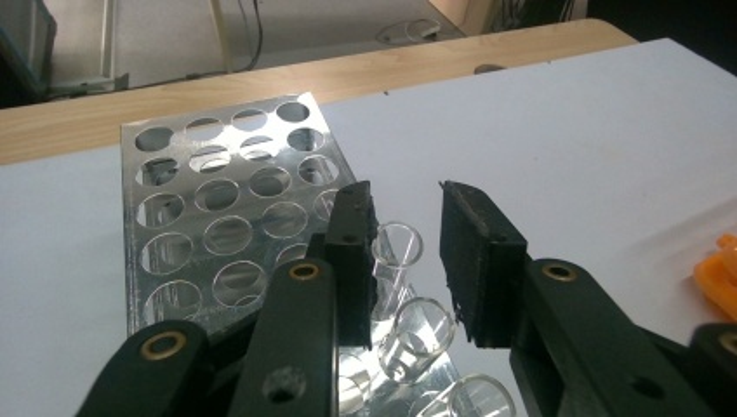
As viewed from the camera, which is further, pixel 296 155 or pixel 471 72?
pixel 471 72

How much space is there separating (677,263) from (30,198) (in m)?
0.435

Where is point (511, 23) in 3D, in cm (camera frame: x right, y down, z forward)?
(61.0, -78.9, 159.5)

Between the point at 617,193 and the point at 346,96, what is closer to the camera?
the point at 617,193

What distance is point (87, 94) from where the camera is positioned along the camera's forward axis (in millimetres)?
1352

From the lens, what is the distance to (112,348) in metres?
0.192

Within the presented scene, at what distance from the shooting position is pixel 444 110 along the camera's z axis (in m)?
0.341

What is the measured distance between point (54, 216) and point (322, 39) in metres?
1.657

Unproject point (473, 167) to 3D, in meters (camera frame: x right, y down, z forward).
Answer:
(0.083, -0.033, 0.299)

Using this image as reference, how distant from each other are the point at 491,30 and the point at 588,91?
1504 mm

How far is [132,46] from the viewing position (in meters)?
1.588

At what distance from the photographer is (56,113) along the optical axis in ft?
1.078

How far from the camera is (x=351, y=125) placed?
31.6 centimetres

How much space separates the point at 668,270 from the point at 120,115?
0.449 metres

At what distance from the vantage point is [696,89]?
40.0 cm

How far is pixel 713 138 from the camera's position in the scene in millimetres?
348

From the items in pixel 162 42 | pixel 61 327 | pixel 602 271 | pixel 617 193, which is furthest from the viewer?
pixel 162 42

